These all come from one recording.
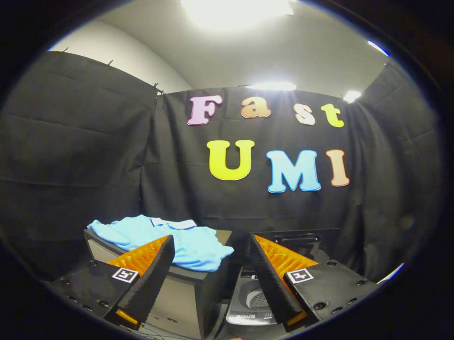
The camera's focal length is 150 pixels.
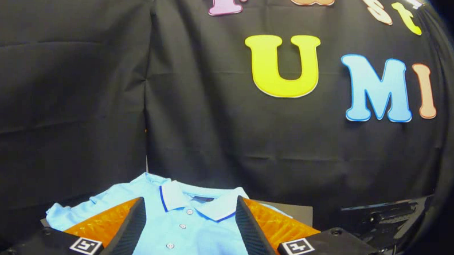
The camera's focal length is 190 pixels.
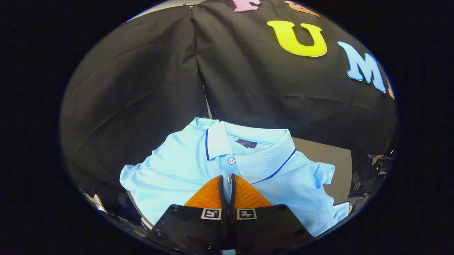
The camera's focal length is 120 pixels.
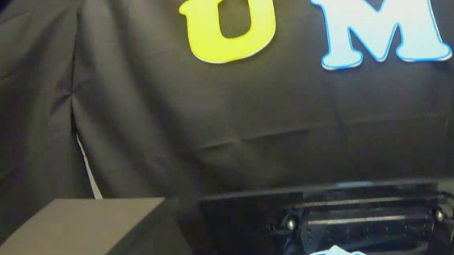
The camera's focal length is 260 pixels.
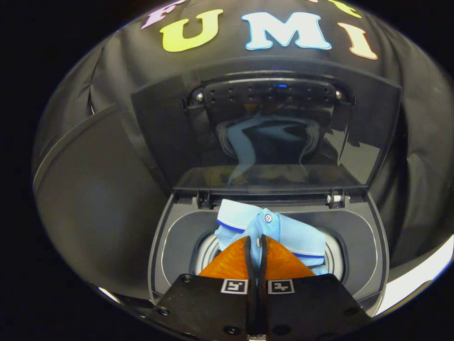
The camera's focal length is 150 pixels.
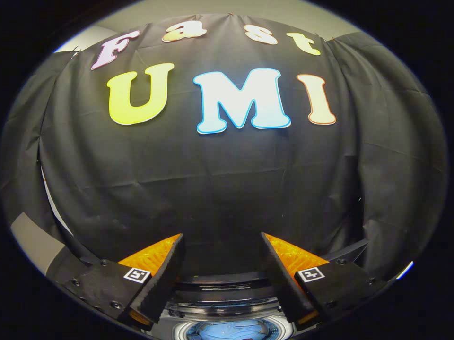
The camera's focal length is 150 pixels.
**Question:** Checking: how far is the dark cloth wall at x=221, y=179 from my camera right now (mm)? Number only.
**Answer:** 594

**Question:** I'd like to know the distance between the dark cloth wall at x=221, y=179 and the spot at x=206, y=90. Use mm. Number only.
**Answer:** 408

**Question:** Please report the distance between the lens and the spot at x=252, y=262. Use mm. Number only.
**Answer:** 712

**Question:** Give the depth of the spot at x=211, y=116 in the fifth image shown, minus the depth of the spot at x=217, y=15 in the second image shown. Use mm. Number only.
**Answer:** -596

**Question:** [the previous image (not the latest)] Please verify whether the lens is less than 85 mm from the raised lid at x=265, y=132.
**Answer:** no

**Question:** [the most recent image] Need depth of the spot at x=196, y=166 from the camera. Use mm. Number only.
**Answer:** 576

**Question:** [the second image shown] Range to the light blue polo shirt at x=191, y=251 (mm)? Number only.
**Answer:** 179

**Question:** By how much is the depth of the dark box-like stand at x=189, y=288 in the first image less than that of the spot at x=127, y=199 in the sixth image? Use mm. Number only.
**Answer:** 351

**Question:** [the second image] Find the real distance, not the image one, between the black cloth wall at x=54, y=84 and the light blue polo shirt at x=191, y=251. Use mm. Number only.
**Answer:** 708

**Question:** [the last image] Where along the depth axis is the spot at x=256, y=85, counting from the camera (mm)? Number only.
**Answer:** 523

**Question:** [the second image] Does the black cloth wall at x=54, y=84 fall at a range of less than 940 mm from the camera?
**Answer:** yes

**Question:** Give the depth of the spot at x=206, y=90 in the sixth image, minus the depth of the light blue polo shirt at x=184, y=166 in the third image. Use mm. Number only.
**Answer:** 344

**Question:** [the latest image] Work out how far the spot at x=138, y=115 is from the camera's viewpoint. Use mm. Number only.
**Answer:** 513

